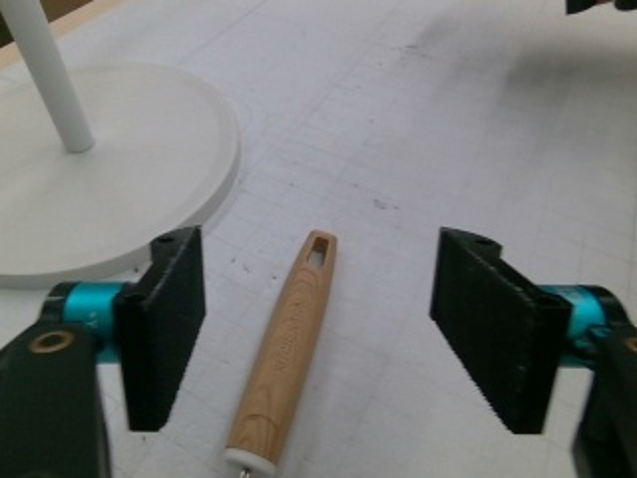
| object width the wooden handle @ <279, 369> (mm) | 22 |
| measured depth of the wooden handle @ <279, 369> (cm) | 18.1 |
